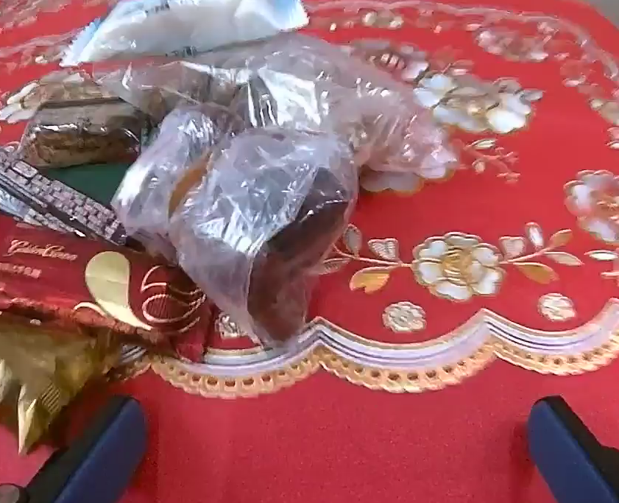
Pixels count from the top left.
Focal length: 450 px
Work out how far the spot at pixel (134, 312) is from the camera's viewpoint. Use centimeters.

12.7 centimeters

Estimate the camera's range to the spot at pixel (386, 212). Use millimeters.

162 millimeters

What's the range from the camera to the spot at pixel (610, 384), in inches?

4.5 inches

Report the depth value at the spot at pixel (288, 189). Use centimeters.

11.3 centimeters

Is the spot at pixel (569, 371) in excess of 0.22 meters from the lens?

no

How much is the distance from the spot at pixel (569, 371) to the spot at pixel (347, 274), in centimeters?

7.8 centimeters

